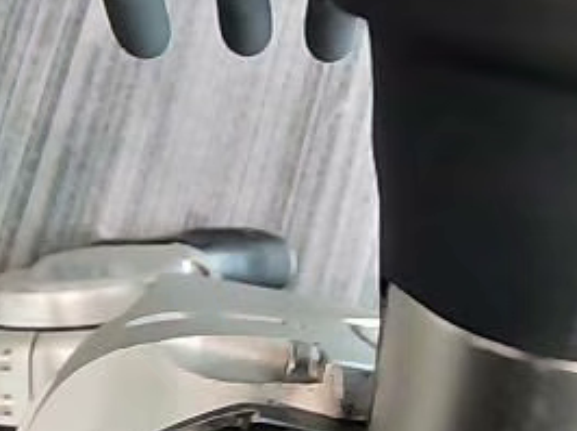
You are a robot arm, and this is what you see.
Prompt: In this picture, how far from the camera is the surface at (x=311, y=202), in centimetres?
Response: 57.2

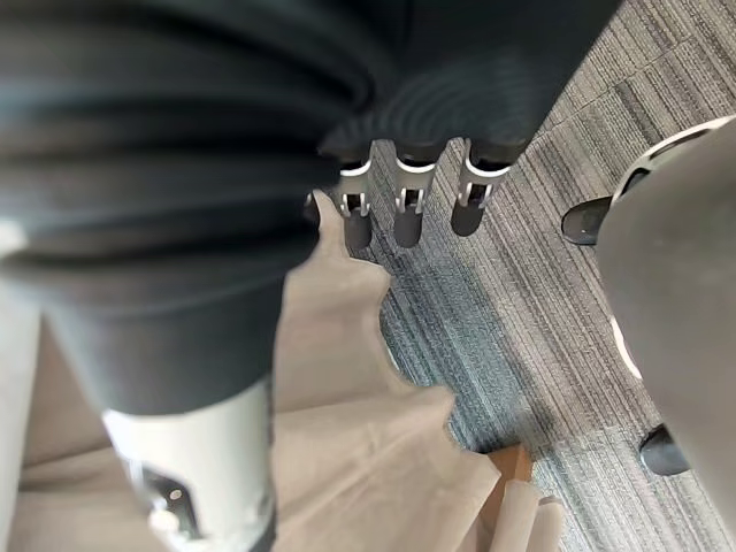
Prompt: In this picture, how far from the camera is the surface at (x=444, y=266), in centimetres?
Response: 60.1

